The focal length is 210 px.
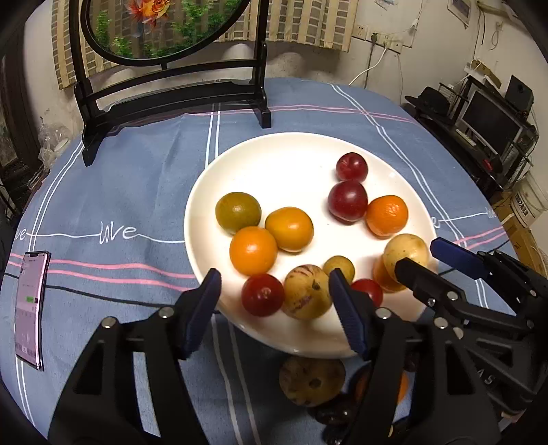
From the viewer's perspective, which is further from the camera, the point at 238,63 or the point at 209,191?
the point at 238,63

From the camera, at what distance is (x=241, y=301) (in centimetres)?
13.3

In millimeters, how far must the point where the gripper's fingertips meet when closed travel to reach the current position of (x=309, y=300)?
31

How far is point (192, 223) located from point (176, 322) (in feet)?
0.35

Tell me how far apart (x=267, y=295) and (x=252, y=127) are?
0.954 feet

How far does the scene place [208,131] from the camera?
314 millimetres

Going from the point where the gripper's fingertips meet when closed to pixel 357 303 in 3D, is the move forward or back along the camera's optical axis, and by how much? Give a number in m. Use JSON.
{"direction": "back", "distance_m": 0.049}

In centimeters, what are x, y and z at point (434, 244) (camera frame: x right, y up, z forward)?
(13.4, -2.3, 13.7)

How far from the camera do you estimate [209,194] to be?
0.20 m

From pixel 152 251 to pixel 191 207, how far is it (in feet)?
0.19

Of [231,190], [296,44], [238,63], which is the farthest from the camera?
[296,44]

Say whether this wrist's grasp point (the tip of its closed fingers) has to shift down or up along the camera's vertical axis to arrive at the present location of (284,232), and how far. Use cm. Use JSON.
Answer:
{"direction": "up", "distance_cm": 2.3}

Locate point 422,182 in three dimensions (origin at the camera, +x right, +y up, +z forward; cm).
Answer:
(23.2, 5.4, 26.6)

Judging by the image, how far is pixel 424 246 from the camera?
130mm

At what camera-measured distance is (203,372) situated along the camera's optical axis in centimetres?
12.0

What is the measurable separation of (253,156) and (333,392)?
243mm

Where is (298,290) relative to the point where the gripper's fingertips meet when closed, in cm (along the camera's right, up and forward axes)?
(1.7, -1.5, 0.5)

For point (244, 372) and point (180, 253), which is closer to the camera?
point (244, 372)

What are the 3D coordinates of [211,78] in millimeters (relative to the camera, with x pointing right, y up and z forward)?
(-291, 650, 797)

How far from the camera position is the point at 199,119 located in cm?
33.5

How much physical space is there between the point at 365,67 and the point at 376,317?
121.0cm

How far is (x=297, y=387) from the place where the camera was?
102mm

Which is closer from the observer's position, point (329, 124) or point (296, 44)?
point (329, 124)

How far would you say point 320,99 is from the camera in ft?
1.32

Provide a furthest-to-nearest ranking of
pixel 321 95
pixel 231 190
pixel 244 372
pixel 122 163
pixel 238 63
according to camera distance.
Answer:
pixel 321 95
pixel 238 63
pixel 122 163
pixel 231 190
pixel 244 372

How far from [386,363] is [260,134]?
0.34 m

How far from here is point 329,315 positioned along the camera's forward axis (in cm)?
15.2
